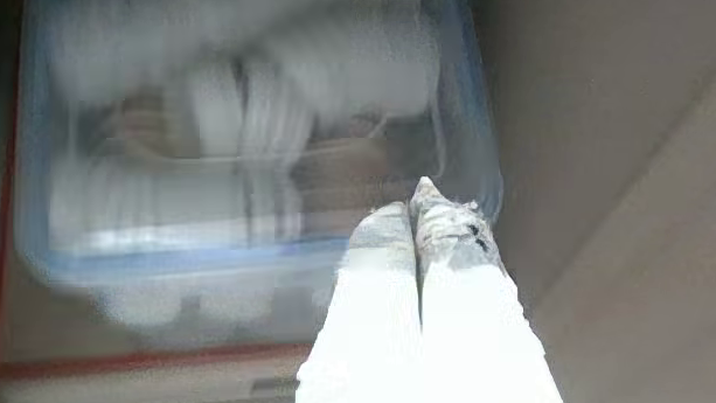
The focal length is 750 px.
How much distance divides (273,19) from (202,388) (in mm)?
310

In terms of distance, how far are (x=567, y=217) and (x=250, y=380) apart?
0.32 meters

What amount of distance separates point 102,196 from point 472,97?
0.829ft

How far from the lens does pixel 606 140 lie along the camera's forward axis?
14.76 inches

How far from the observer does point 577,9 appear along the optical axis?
0.40 m

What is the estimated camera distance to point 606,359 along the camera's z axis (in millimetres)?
396

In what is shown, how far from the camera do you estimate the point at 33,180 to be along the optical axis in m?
0.48

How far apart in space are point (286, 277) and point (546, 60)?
0.730 feet

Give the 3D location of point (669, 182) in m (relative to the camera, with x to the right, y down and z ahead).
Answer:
(0.129, -0.007, 0.314)

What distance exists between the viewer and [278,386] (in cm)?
63.9

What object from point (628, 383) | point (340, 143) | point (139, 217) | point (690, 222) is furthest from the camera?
point (340, 143)

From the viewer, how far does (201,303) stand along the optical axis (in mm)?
571

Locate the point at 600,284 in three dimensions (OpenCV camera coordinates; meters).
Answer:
(0.127, 0.044, 0.393)

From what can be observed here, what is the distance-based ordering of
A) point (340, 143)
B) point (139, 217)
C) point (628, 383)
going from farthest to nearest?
point (340, 143), point (139, 217), point (628, 383)

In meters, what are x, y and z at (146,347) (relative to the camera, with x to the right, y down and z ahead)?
(-0.182, 0.126, 0.637)

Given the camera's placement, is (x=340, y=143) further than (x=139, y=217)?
Yes

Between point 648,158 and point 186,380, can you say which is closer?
point 648,158

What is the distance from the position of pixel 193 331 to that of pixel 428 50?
29.0 centimetres

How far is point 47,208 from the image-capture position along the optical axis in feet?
1.56

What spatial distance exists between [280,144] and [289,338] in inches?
7.35

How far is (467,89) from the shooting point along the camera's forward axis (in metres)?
0.52

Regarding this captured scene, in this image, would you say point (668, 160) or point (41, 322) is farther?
point (41, 322)

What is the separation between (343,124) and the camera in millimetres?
561
